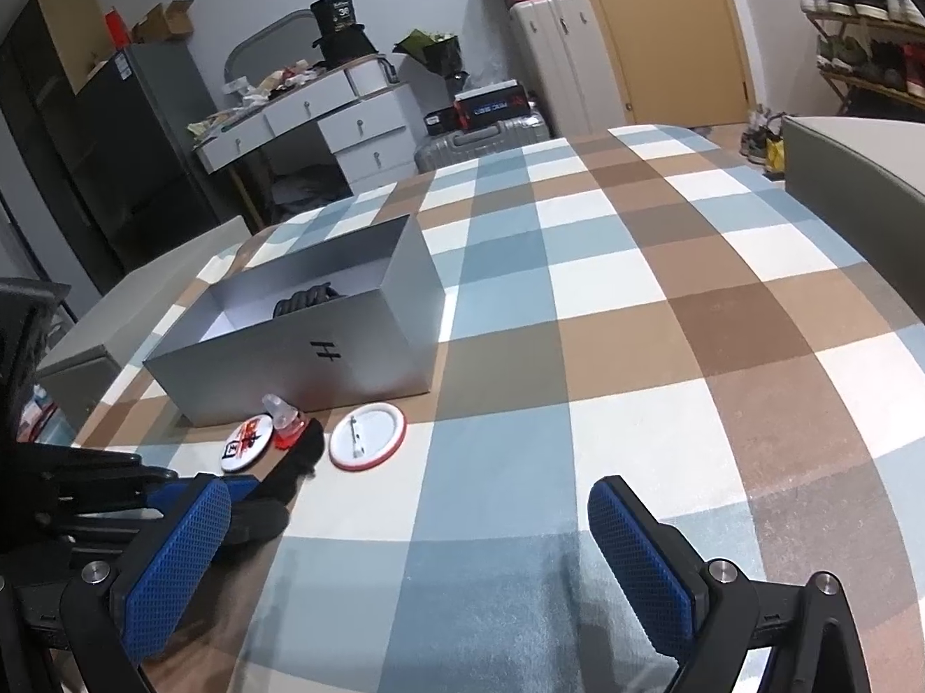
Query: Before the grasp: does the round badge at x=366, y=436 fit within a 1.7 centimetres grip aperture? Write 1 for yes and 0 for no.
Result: 0
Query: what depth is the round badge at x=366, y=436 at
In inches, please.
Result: Its depth is about 8.1 inches.
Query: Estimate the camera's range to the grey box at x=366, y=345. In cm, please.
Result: Close to 20.5 centimetres.
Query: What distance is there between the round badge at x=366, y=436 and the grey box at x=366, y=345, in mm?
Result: It's about 44 millimetres.
